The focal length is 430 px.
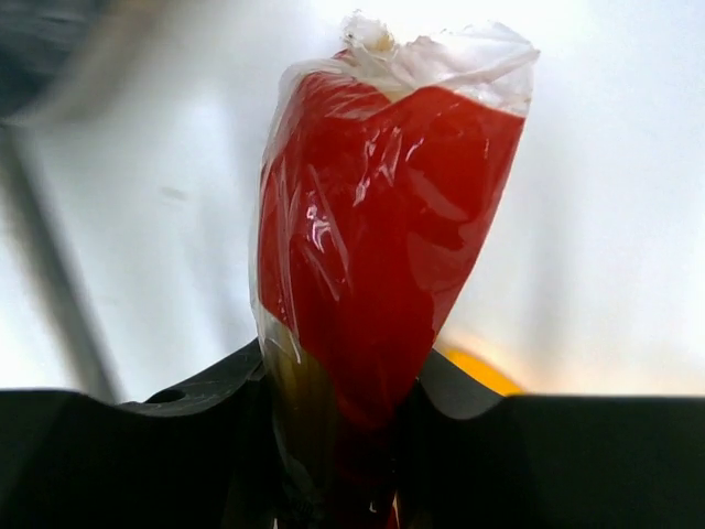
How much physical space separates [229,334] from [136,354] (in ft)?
0.13

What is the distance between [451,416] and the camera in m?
0.04

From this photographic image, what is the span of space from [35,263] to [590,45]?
0.648ft

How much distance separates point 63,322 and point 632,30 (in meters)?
0.22

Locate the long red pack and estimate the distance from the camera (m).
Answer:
(386, 220), 0.068 m

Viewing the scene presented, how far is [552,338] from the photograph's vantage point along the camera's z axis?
0.536 feet

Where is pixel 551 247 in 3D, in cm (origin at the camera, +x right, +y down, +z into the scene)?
(6.6, -0.5, 14.9)

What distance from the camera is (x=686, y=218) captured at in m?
0.14

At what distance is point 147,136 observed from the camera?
13.7cm

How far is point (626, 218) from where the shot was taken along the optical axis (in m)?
0.14

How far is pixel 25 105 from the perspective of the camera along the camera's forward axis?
5.27 inches

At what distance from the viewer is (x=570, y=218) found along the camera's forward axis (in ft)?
0.48

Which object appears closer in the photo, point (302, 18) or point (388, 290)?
point (388, 290)

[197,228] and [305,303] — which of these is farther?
[197,228]

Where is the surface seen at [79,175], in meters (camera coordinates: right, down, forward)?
(-0.094, -0.028, 0.142)

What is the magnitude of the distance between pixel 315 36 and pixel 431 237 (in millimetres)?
87

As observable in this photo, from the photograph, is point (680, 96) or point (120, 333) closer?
point (680, 96)

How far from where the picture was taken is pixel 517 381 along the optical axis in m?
0.17
